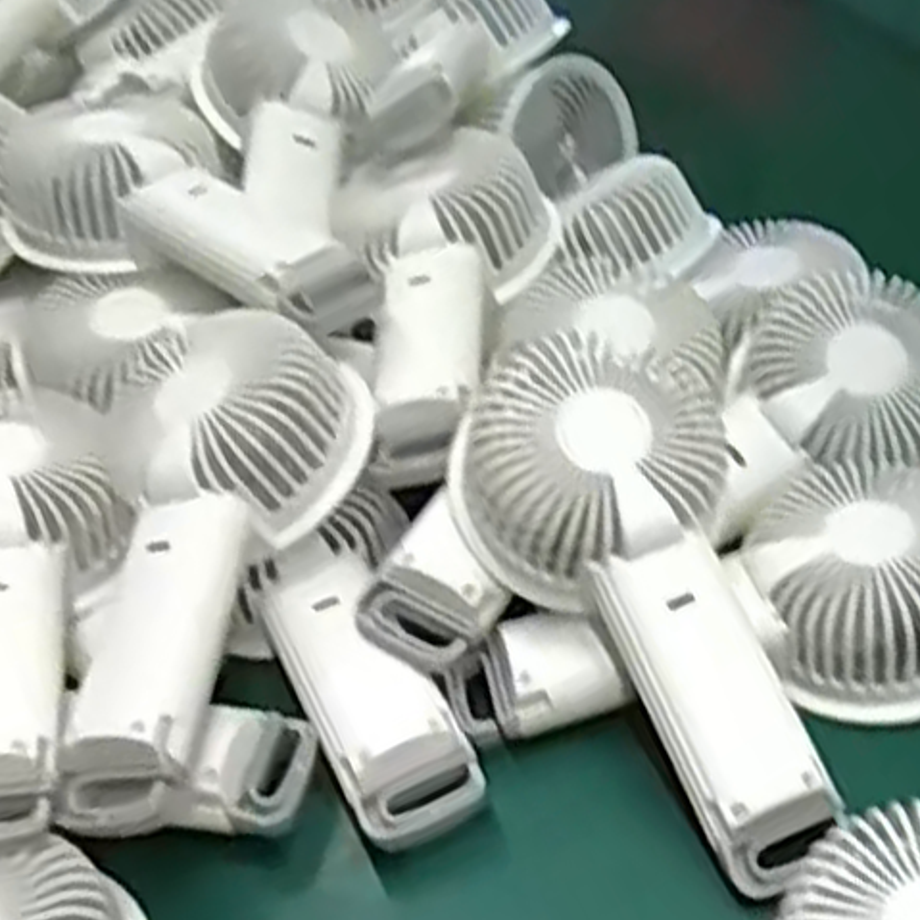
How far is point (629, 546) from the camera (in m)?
0.398
